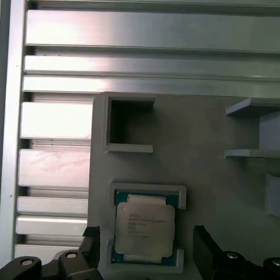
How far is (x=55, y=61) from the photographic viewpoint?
195mm

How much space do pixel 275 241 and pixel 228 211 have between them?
4.5 cm

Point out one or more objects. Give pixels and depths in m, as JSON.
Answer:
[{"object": "cpu", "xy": [144, 230], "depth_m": 0.168}, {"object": "empty square pocket", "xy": [129, 125], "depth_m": 0.186}]

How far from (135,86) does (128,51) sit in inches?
1.23

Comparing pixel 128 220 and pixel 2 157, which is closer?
pixel 128 220

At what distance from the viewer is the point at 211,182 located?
0.609ft

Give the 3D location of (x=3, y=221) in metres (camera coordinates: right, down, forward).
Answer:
(-0.114, 0.068, 0.188)

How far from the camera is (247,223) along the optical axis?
18.5 cm

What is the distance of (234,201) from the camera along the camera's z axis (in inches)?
7.30

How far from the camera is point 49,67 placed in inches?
7.67

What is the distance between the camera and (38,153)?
0.627 feet

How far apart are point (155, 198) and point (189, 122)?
66 millimetres

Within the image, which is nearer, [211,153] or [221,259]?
[221,259]

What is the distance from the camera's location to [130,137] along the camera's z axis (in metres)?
0.19

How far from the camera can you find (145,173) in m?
0.18

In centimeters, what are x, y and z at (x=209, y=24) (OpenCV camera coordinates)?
(5.9, -9.8, 19.8)

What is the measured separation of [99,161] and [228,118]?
110 mm

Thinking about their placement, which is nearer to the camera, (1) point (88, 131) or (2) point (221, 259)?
(2) point (221, 259)
